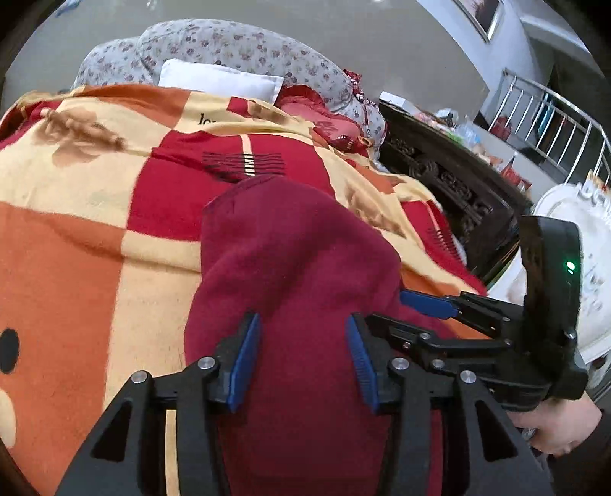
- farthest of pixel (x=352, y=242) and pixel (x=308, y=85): pixel (x=308, y=85)
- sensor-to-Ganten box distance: not in the image
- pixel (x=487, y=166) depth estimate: 0.662 m
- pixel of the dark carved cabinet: (x=451, y=183)
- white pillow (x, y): (x=221, y=79)
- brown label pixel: not in frame
